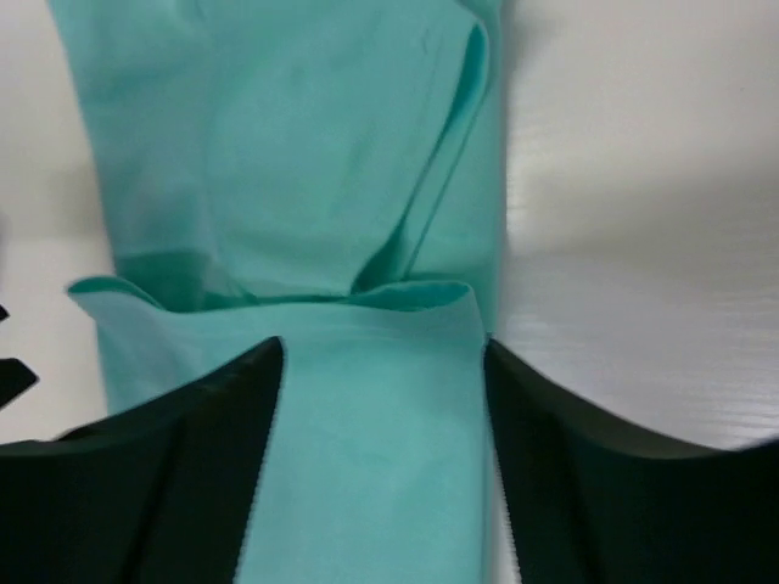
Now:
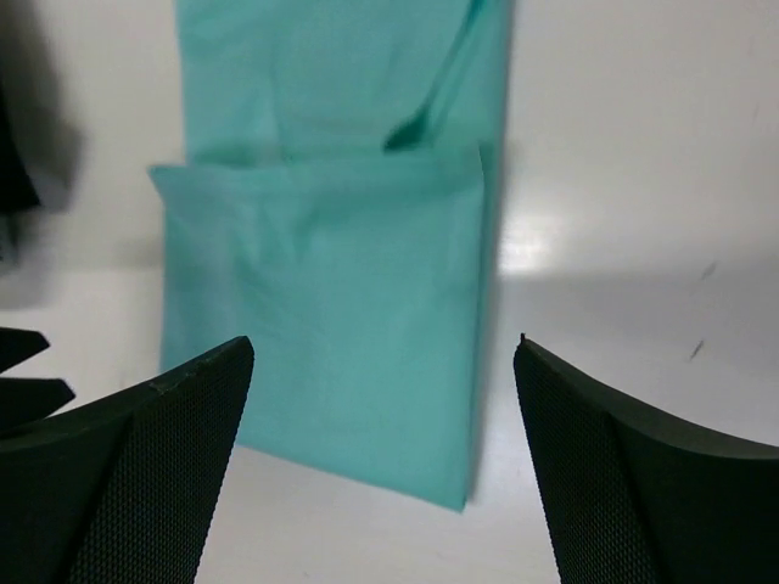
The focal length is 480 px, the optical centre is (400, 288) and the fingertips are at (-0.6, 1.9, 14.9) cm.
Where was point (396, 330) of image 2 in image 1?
[384, 489]
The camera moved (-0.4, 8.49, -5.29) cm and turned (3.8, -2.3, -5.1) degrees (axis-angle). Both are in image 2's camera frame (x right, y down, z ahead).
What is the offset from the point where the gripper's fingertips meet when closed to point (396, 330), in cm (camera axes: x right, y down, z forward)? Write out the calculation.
In image 1: (384, 489)
Lens distortion: small
Corrected for the turn = (384, 489) rotated by (-3.8, 2.3, 5.1) degrees = (383, 526)
Parallax in y = 526 - 330 = 196 px
Pixels from centre = 526 - 288 = 238 px
Depth = (focal length · move down - pixels from centre · move ahead) / parallax = (480 · 8.49 - 238 · (-5.29)) / 196 = (4075.2 - (-1259.02)) / 196 = 5334.22 / 196 = 27.2 cm
Right of the camera = (x - centre x) · depth / focal length = (396 - 400) · 27.2 / 480 = -0.2 cm
Down from the camera = (y - centre y) · depth / focal length = (330 - 288) · 27.2 / 480 = 2.4 cm
From the fingertips = (right, down, depth) - fingertips = (-0.2, 2.4, 27.2) - (-0.6, 1.9, 14.9) = (0.4, 0.5, 12.3) cm
Is that point where the fingertips would close? no
